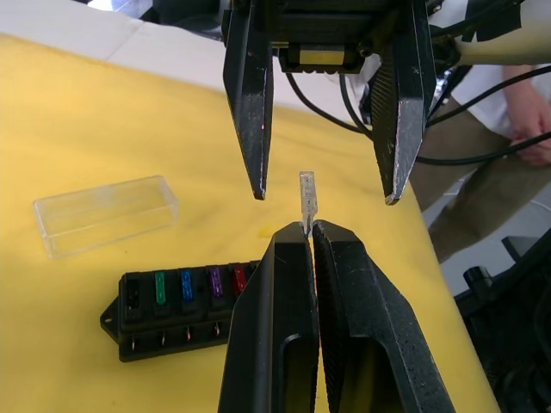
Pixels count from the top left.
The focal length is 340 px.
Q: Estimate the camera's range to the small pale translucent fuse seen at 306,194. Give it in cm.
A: about 10 centimeters
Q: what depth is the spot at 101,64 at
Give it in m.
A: about 0.47 meters
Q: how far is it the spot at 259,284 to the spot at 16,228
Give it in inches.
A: about 10 inches
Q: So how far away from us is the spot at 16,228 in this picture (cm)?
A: about 25 centimeters
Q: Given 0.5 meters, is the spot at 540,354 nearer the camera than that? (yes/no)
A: yes
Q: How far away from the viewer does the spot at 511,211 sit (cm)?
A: about 90 centimeters
